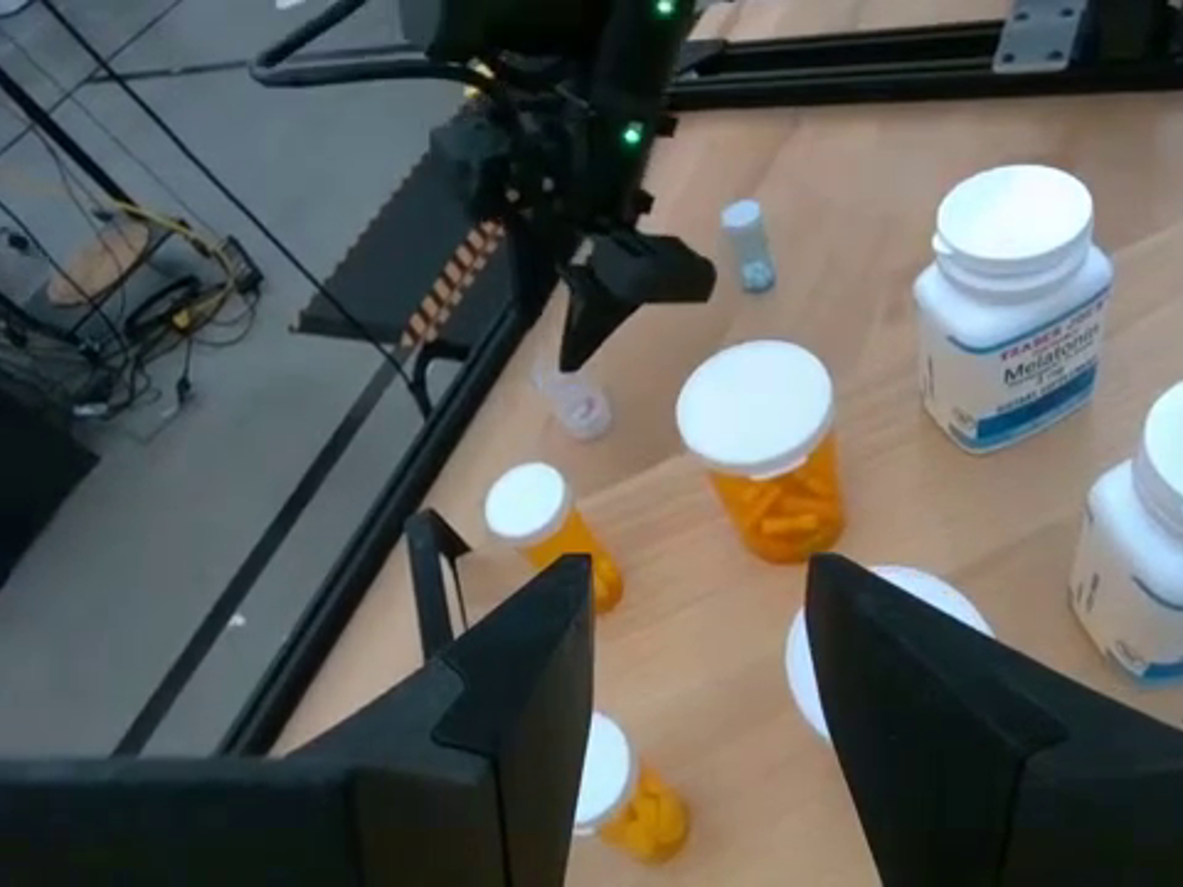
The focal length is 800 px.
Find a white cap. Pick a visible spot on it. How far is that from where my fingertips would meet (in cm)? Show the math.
Where the fingertips would meet: at (701, 590), depth ~ 11.0 cm
White cap: at (755, 405), depth ~ 22.7 cm
Forward = object depth - fingertip depth = 22.7 - 11.0 = 11.7 cm
Right of the fingertips ~ 2.6 cm
Down from the fingertips ~ -3.2 cm
Total distance = sqrt(forward**2 + right**2 + down**2) = sqrt(11.7**2 + 2.6**2 + (-3.2)**2) = 12.4 cm
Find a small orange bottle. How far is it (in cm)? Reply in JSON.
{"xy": [536, 521], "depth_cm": 23.6}
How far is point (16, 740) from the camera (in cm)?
173.1
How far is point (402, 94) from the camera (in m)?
3.040
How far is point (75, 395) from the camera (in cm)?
244.8
